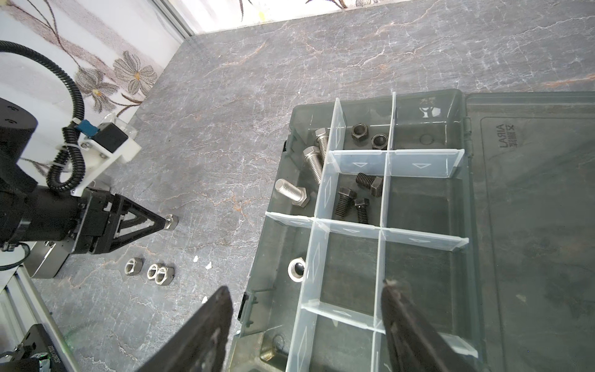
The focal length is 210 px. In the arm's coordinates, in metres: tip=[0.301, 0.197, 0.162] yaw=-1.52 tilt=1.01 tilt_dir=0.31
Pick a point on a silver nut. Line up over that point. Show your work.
Silver nut: pixel (133, 266)
Spot straight below the gripper: (357, 301)
Offset right in the picture ≈ -0.354 m
Offset up in the picture ≈ 0.043 m
Picture right, in the arm's axes = (cos(yaw), sin(yaw)) = (cos(-1.52), sin(-1.52)) = (0.051, -0.999)
Picture up, in the arm's axes = (-sin(yaw), cos(yaw)) = (0.999, 0.051)
Move = offset right × picture right + offset up × picture up = -0.354 × (0.051, -0.999) + 0.043 × (0.999, 0.051) = (0.025, 0.356) m
Goal = tip + move = (0.301, 0.197) + (0.025, 0.356) = (0.326, 0.553) m
Distance to move = √(0.025² + 0.356²) = 0.357 m
Lined up to begin with (within 0.02 m)? 0.357 ≥ 0.02, so no
